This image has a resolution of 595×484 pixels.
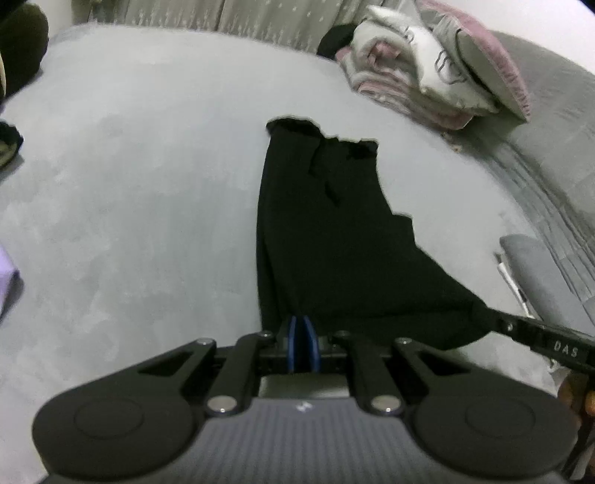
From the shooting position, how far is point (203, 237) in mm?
234

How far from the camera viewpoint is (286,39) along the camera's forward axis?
1.74m

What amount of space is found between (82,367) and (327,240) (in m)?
0.23

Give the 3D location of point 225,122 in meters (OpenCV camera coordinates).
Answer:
(-0.121, -0.206, 0.380)

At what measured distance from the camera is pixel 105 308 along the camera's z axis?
6.29 inches

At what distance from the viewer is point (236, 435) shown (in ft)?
0.16

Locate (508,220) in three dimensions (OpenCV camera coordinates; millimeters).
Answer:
(522, -92, 564)

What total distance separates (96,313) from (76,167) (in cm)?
19.4

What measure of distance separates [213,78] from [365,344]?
631mm

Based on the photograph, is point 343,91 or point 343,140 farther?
point 343,91

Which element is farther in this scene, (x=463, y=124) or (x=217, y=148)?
(x=463, y=124)

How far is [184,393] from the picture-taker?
63mm

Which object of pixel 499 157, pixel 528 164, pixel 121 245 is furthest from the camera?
pixel 499 157

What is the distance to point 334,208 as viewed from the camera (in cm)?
29.8

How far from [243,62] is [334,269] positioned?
0.74 meters

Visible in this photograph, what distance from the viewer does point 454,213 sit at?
1.486 feet

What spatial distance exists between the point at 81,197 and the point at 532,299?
624 mm

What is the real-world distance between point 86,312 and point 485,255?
536mm

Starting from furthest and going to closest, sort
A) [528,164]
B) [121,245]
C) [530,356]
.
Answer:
[528,164] → [530,356] → [121,245]

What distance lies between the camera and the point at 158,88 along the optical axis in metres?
0.40

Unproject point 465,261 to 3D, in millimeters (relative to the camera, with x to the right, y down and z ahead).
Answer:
(239, 8, 362)

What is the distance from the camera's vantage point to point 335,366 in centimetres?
9.7
